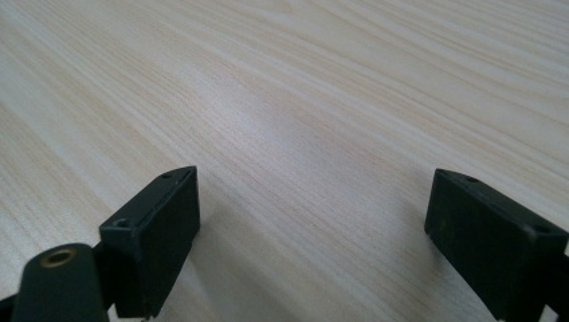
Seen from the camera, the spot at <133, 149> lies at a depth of 0.123 m.
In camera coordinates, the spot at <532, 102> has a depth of 0.133 m.
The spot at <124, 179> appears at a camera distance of 0.117 m.
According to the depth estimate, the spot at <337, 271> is 0.100 m from the camera.
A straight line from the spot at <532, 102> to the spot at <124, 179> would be 0.182 m long.
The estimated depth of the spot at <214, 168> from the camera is 0.119 m.
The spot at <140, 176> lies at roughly 0.118 m from the camera.
